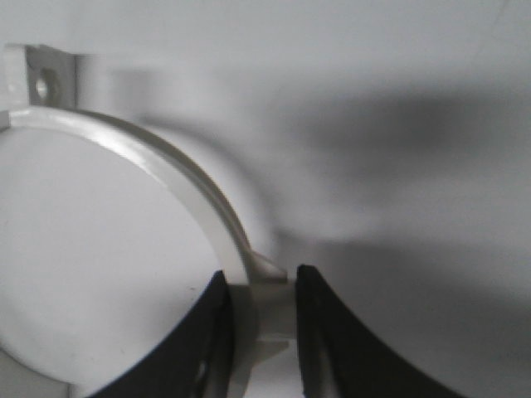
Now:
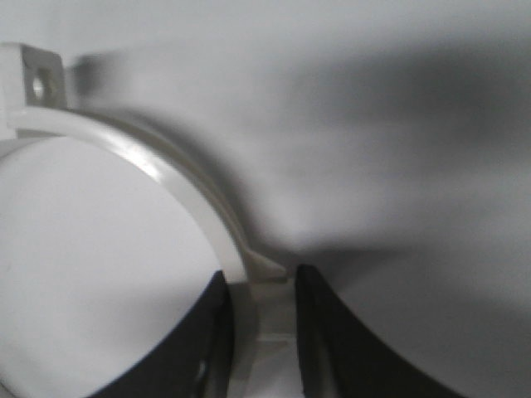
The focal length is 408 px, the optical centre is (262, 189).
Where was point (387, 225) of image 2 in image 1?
[329, 217]
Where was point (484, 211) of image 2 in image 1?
[404, 213]
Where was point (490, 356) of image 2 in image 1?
[401, 330]
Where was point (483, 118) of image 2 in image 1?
[409, 140]
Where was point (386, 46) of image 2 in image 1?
[340, 76]
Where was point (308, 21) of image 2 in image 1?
[282, 49]
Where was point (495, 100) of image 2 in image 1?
[419, 127]
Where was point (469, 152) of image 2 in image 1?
[396, 165]
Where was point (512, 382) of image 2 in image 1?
[417, 353]
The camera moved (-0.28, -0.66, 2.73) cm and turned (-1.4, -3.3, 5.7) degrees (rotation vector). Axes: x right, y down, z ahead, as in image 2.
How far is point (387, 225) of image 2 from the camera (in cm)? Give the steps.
In image 1: (329, 217)
Lens distortion: small
With the camera's turn undone = (329, 217) rotated by (1.4, 3.3, -5.7) degrees = (355, 199)
Disparity in x = 355 − 387 = -32 px
Pixels from centre = 355 − 262 = 93 px
Depth = (focal length × move right − pixels from centre × move ahead) / disparity = (408 × (-0.28) − 93 × 2.73) / (-32) = (-114.24 − 253.89) / (-32) = -368.13 / (-32) = 11.5 cm
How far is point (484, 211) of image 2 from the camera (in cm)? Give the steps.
In image 1: (404, 213)
Lens distortion: small
With the camera's turn undone = (404, 213) rotated by (1.4, 3.3, -5.7) degrees = (432, 188)
Disparity in x = 432 − 484 = -52 px
Pixels from centre = 432 − 262 = 170 px
Depth = (focal length × move right − pixels from centre × move ahead) / disparity = (408 × (-0.28) − 170 × 2.73) / (-52) = (-114.24 − 464.1) / (-52) = -578.34 / (-52) = 11.1 cm
